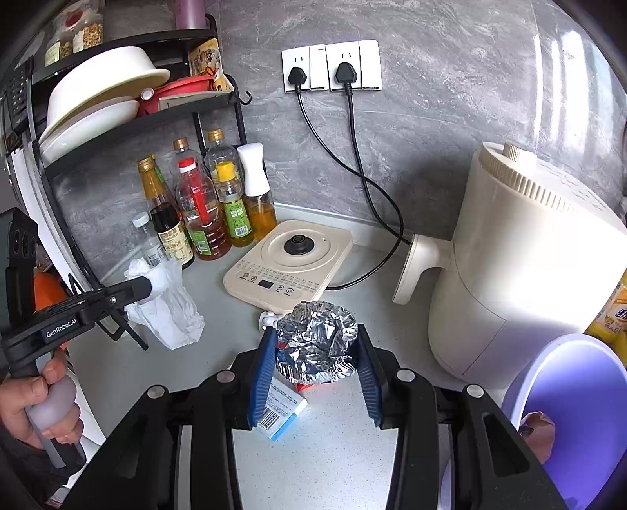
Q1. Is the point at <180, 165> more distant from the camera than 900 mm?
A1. no

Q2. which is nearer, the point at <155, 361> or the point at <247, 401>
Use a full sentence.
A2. Comparing the point at <155, 361> and the point at <247, 401>, the smaller distance from the camera belongs to the point at <247, 401>.

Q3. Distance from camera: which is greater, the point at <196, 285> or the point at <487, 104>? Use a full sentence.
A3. Ranking the point at <196, 285> and the point at <487, 104> by depth, the farther comes out as the point at <196, 285>.

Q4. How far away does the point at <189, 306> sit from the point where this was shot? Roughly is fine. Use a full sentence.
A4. From the lens, the point at <189, 306> is about 155 mm away.

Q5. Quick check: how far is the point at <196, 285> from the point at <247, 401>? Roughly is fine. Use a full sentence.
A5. The vector from the point at <196, 285> to the point at <247, 401> has a length of 422 mm.

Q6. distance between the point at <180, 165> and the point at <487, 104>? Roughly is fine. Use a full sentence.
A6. Taking depth into account, the point at <180, 165> and the point at <487, 104> are 529 mm apart.

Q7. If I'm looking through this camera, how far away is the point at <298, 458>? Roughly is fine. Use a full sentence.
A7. Measured from the camera, the point at <298, 458> is 208 mm away.

